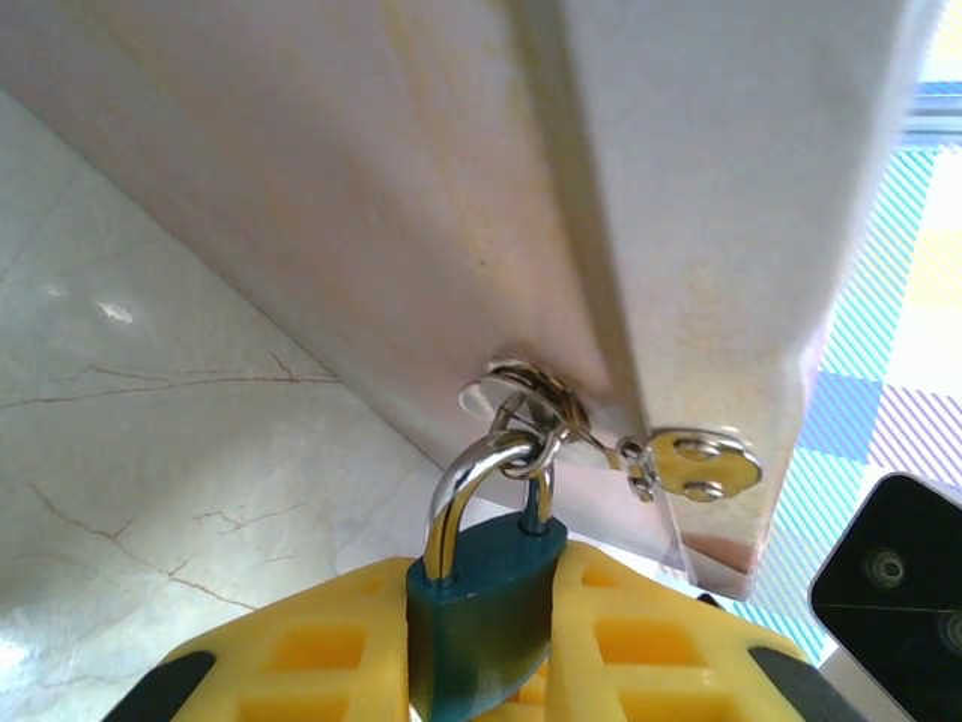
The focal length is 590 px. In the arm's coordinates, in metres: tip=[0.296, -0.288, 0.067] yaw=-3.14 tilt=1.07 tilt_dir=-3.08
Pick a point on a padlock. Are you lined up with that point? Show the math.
Padlock: at (484, 602)
Spot straight below the gripper: (259, 500)
Offset right in the picture ≈ -0.013 m (measured in the arm's xy plane; from this camera angle, the point appears right of the landing spot)
Offset up in the picture ≈ 0.011 m (measured in the arm's xy plane; from this camera angle, the point appears below the landing spot)
Picture right, in the arm's axes = (cos(yaw), sin(yaw)) = (cos(-3.14), sin(-3.14)) = (-1.000, -0.002)
Picture up, in the arm's axes = (-sin(yaw), cos(yaw)) = (0.002, -1.000)
Move = offset right · picture right + offset up · picture up = -0.013 · (-1.000, -0.002) + 0.011 · (0.002, -1.000) = (0.013, -0.011) m
New position = tip + move = (0.296, -0.288) + (0.013, -0.011) = (0.309, -0.299) m
Length of the move = √(0.013² + (-0.011)²) = 0.017 m
Lined up (within 0.02 m)? 0.017 < 0.02, so yes
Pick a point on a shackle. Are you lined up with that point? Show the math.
Shackle: at (451, 497)
Spot straight below the gripper: (259, 500)
Offset right in the picture ≈ -0.010 m (measured in the arm's xy plane; from this camera angle, the point appears right of the landing spot)
Offset up in the picture ≈ 0.024 m
Picture right, in the arm's axes = (cos(yaw), sin(yaw)) = (cos(-3.14), sin(-3.14)) = (-1.000, -0.002)
Picture up, in the arm's axes = (-sin(yaw), cos(yaw)) = (0.002, -1.000)
Move = offset right · picture right + offset up · picture up = -0.010 · (-1.000, -0.002) + 0.024 · (0.002, -1.000) = (0.010, -0.024) m
New position = tip + move = (0.296, -0.288) + (0.010, -0.024) = (0.306, -0.312) m
Length of the move = √(0.010² + (-0.024)²) = 0.026 m
Lined up (within 0.02 m)? 0.026 ≥ 0.02, so no
